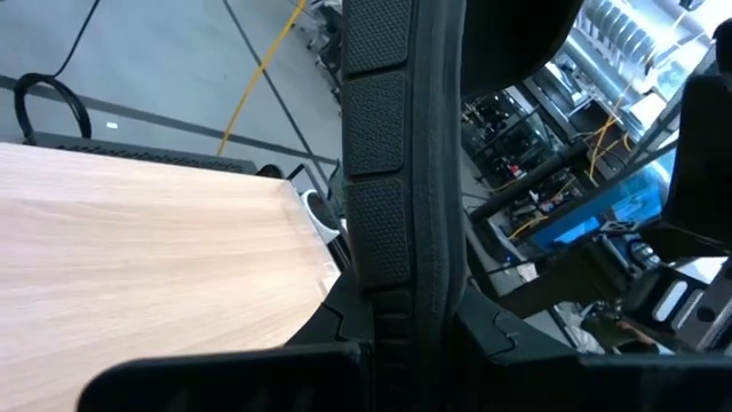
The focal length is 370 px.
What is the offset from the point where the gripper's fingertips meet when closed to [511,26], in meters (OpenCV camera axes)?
(0.045, -0.090, 0.032)

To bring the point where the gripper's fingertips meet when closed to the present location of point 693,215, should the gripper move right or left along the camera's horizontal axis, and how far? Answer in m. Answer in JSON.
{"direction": "right", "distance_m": 0.129}

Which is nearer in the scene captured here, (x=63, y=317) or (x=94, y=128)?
(x=63, y=317)

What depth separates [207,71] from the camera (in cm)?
257.1

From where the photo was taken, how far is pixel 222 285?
0.311 m

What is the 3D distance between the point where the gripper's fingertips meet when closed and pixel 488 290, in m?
0.968

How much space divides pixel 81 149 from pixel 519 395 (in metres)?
1.007

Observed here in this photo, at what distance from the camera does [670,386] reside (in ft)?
0.116

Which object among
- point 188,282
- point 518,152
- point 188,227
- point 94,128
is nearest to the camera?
point 188,282

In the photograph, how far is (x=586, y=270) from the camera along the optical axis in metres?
0.479

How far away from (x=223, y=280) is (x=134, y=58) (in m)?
2.297

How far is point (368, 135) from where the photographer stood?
7.8 centimetres

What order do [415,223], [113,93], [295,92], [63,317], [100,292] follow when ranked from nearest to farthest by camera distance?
[415,223]
[63,317]
[100,292]
[113,93]
[295,92]

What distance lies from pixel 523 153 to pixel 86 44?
439.3 cm

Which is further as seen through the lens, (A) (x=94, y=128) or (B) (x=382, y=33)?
(A) (x=94, y=128)

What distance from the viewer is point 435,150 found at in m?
0.077

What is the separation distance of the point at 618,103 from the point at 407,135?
446.7 cm

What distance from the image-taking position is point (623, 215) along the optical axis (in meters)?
1.022

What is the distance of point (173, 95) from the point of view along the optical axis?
2134mm

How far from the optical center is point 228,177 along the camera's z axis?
402mm

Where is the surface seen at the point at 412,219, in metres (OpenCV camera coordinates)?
(0.009, 0.002, 0.076)

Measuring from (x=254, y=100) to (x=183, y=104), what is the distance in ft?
2.519

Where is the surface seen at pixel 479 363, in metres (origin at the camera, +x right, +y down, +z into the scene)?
(0.018, 0.025, 0.060)

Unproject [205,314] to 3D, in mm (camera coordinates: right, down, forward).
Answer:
(-126, 80, 284)

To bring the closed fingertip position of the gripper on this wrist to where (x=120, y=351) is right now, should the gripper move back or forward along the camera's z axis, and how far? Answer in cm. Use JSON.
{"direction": "forward", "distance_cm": 11.5}

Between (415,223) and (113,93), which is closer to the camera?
(415,223)

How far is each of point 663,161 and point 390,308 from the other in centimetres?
112.8
